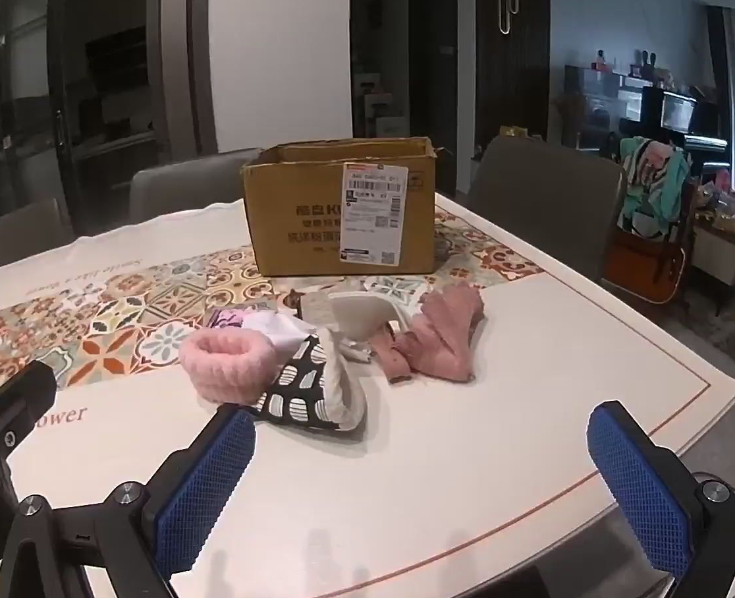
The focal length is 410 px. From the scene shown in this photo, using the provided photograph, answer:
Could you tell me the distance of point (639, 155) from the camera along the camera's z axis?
1.162m

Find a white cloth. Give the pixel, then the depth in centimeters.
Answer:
[365, 314], 35.3 centimeters

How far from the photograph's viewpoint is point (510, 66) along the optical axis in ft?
8.049

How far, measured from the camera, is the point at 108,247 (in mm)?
714

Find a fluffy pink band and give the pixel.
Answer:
[227, 363]

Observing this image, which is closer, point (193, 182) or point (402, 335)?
point (402, 335)

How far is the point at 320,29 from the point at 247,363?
1613 millimetres

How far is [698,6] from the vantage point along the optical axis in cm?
242.1

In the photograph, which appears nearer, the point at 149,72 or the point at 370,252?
the point at 370,252

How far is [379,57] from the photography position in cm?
379.4

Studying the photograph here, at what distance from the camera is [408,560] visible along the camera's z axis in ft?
0.681

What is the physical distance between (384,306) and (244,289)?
0.251 m

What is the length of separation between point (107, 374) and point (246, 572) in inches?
11.06

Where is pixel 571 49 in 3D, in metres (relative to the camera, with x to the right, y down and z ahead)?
(1.565, -1.998, 2.492)

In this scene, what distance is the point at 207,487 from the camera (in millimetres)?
83

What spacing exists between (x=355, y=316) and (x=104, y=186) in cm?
372.1

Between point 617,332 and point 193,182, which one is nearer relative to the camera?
point 617,332

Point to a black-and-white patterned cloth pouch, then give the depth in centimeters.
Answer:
(306, 393), 28.5 centimeters

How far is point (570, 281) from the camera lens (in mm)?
468

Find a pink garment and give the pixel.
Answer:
(448, 337)

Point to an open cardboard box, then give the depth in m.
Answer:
[342, 208], 0.473 m

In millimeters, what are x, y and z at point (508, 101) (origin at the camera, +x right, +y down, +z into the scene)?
(1000, -1446, 2592)
